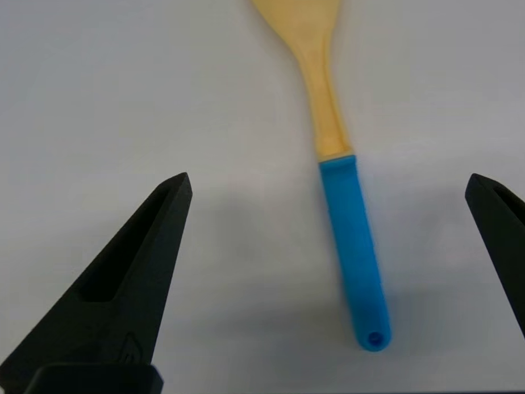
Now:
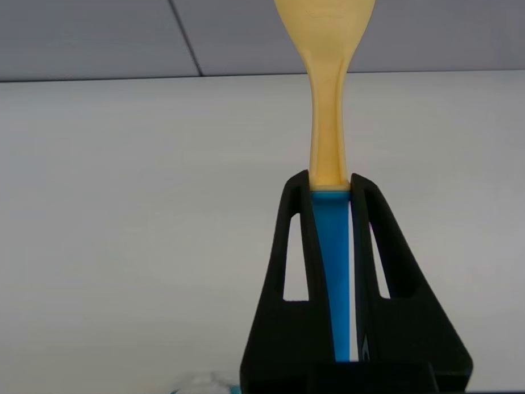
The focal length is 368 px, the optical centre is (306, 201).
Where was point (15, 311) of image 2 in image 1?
out of view
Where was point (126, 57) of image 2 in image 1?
out of view
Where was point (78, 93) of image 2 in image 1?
out of view
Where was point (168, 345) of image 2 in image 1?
out of view
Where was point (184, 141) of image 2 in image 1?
out of view
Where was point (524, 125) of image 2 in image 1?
out of view
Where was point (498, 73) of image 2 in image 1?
out of view
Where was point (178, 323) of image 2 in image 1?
out of view
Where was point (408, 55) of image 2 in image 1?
out of view
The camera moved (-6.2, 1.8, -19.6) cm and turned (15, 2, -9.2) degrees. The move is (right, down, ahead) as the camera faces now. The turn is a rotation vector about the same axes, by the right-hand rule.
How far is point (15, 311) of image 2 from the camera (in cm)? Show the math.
Same point in image 1: out of view, so can't triangulate
Depth by eye ≈ 31.9 cm
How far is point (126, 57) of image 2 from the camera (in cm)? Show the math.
Same point in image 1: out of view, so can't triangulate
Depth by eye ≈ 35.0 cm
